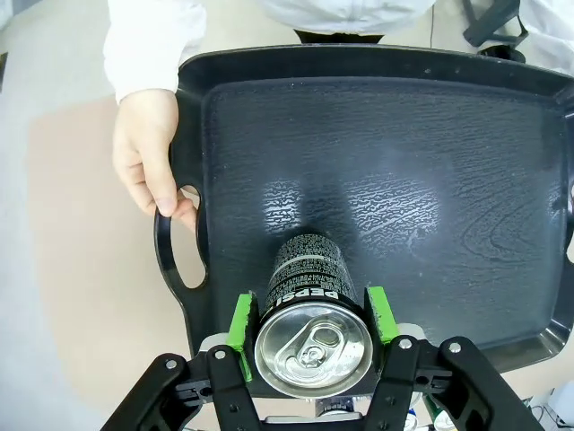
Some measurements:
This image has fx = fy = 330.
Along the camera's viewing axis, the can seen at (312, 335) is 4.8 inches out.
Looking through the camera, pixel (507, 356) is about 10.1 inches away.
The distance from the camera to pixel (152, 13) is 7.6 inches.
